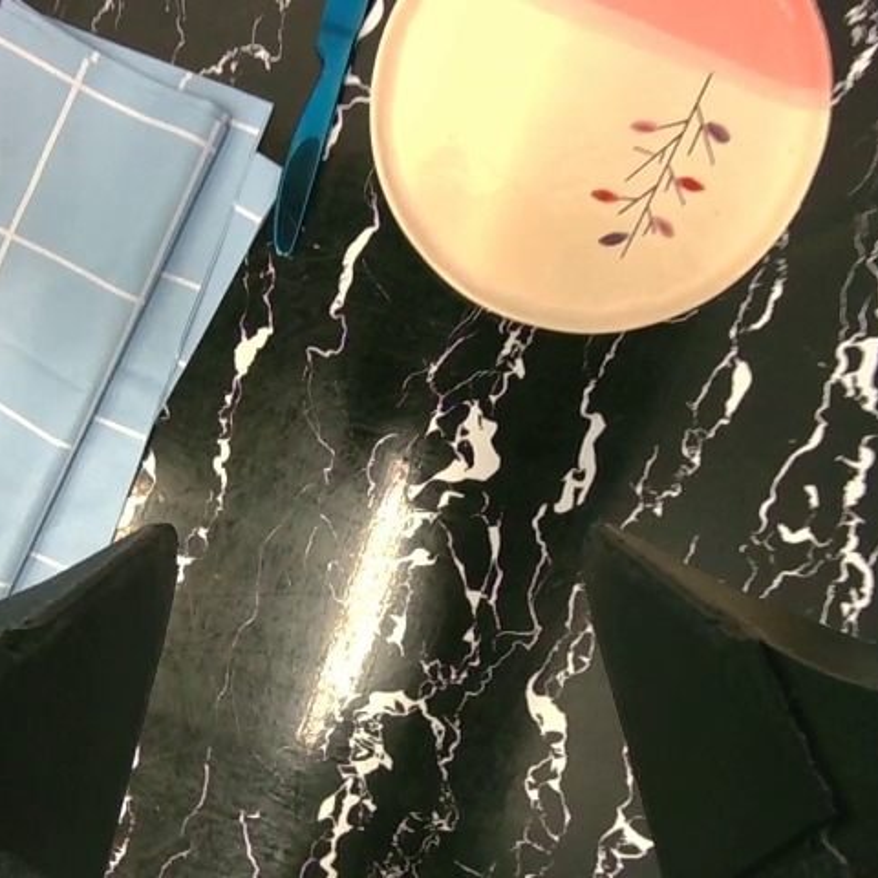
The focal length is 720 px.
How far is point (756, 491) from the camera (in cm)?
34.9
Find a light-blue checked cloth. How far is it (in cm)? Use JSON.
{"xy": [88, 200], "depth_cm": 36.0}
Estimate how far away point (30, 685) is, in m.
0.088
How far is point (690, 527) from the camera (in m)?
0.353
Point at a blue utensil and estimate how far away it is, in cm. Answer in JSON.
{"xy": [339, 35], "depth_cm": 35.0}
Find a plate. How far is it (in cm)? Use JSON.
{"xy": [591, 163], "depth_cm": 33.9}
